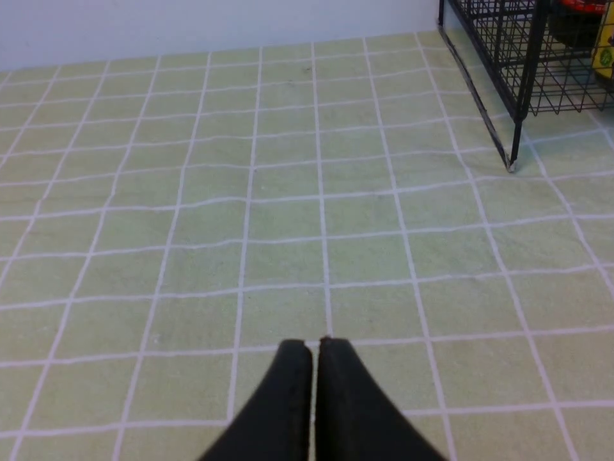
The distance between the lens and point <350, 261> is 33 cm.
Checking point <467, 307> against point <452, 150>, the one with less depth is point <467, 307>.
Depth comparison of point <173, 416> and point <423, 187>: the farther is point <423, 187>.
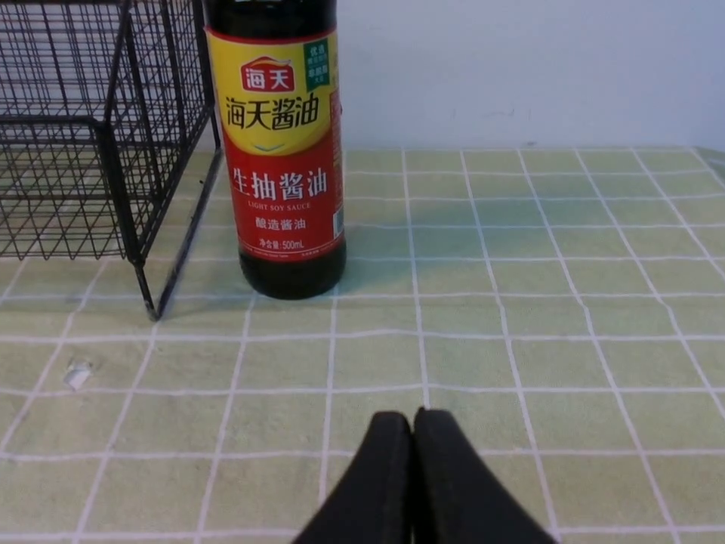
The distance between the lens and point <96, 426> is 33 cm.
Checking point <350, 158> against point <557, 385>, the one with less depth is point <557, 385>.
Depth comparison of point <498, 59> and point <576, 437>: the farther is point <498, 59>.
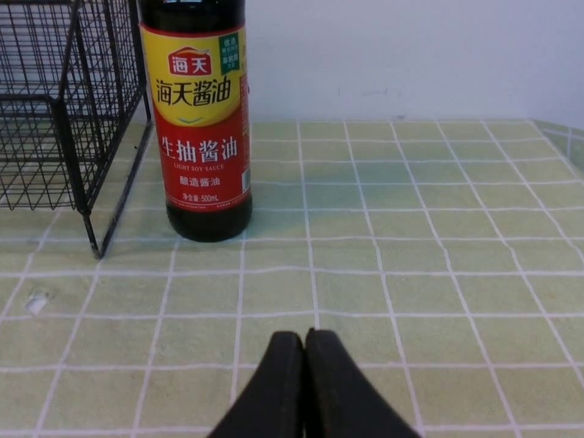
The distance between the lens and point <23, 196> is 45 cm.
Checking point <154, 371> against point <444, 101>, the one with less depth is point <154, 371>.
Depth comparison of point <36, 54> and point <153, 398>: the farther is point <36, 54>.
